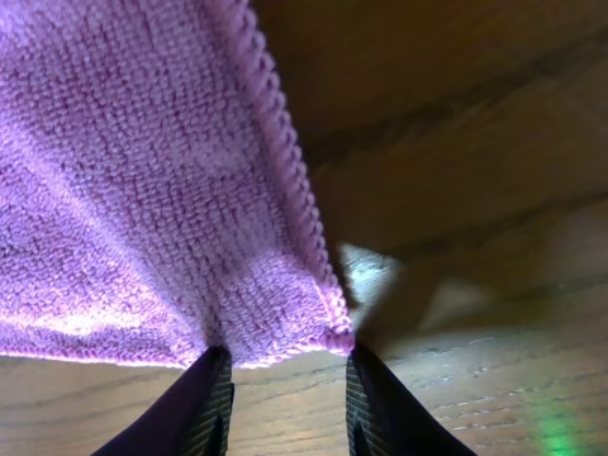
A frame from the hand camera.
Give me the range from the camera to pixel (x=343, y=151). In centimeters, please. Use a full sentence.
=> Pixel (x=343, y=151) sits 6.6 centimeters from the camera.
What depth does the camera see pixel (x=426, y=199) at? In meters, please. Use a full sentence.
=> The depth of pixel (x=426, y=199) is 0.068 meters.
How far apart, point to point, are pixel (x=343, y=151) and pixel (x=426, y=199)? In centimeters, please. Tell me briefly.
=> Straight-line distance, pixel (x=343, y=151) to pixel (x=426, y=199): 1.6 centimeters.
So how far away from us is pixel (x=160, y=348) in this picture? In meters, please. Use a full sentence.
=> From the lens, pixel (x=160, y=348) is about 0.099 meters away.
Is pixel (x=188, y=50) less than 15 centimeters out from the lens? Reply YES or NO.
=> YES
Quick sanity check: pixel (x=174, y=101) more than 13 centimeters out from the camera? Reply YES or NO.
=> NO
